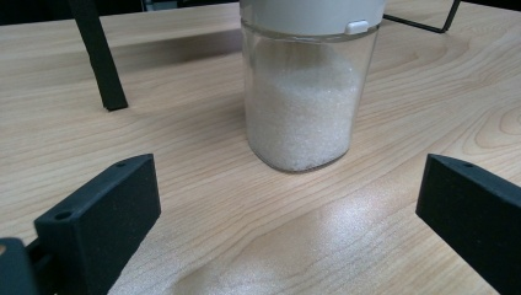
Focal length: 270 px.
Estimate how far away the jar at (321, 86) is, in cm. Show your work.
Actual span: about 8.1 cm
Edges: (245, 86), (363, 86)
Span in pixels = 363 - 245 = 118 px
Distance = focal length * actual span / span in pixels = 270 * 8.1 / 118 = 18.5 cm
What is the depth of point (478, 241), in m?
0.072
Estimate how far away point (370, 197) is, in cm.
18.5
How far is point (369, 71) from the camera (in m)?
0.344
